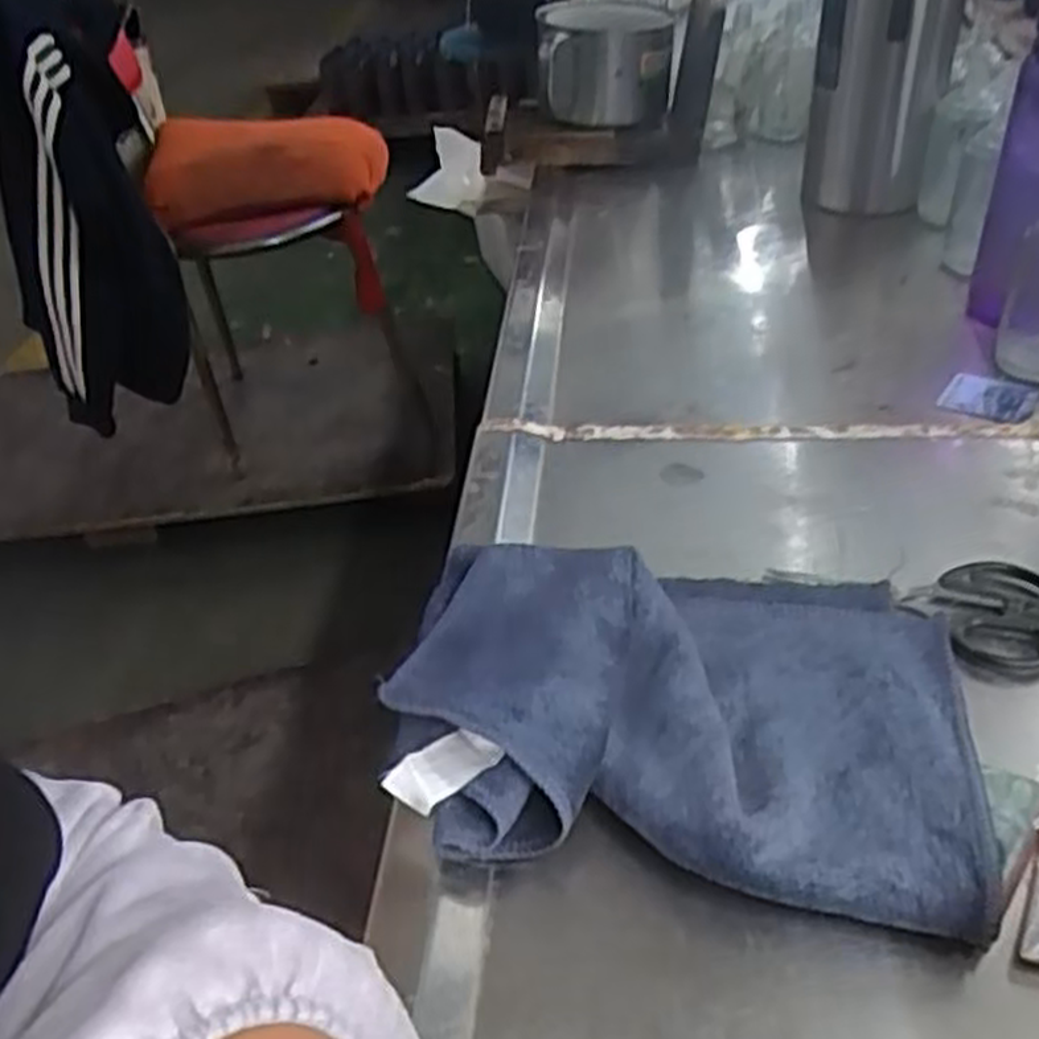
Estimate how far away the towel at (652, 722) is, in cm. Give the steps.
Edge pixels: (379, 686), (984, 781)
Actual size ≈ 26.0 cm
Size in the image = √((984 - 379)² + (781 - 686)²) = 612 px
Focal length ≈ 1020 px
Depth = focal length · actual size / size in the image = 1020 · 26.0 / 612 = 43.3 cm
